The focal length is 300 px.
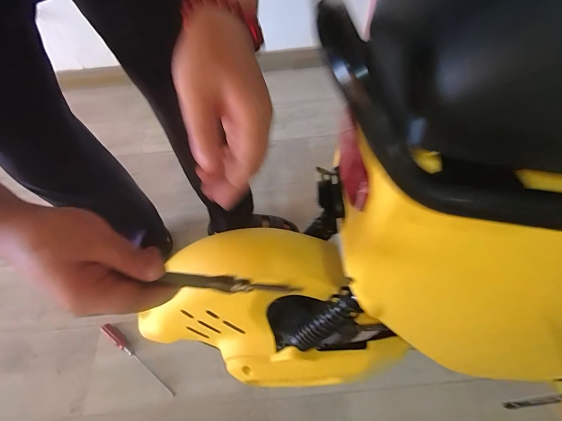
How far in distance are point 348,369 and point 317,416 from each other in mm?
299

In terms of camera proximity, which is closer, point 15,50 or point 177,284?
point 177,284

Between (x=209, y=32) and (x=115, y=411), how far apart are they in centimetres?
82.6

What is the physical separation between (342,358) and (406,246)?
288 millimetres

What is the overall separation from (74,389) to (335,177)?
2.640 feet

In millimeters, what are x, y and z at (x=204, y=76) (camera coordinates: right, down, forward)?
(-52, -92, 207)

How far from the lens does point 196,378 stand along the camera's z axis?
0.706 meters

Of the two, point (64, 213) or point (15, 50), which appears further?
point (15, 50)

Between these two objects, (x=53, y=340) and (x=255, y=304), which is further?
(x=53, y=340)

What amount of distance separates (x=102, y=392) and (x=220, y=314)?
0.496 metres

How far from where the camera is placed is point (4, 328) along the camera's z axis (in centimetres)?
85.1

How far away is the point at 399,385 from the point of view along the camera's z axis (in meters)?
0.677

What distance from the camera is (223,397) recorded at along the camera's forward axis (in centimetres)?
68.6

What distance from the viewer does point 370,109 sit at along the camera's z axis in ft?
0.579

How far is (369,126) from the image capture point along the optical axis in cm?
18.2

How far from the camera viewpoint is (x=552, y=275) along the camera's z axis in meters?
0.261

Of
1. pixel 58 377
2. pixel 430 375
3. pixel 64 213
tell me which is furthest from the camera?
pixel 58 377

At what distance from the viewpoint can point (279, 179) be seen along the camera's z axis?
1.001 metres

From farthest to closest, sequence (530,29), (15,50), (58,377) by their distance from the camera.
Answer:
(58,377)
(15,50)
(530,29)

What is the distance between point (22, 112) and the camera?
0.398 metres

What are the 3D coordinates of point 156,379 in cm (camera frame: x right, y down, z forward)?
(-29.1, 39.7, 70.9)

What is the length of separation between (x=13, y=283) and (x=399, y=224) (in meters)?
1.157

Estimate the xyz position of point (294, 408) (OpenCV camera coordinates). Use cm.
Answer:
(3.1, 44.9, 68.6)
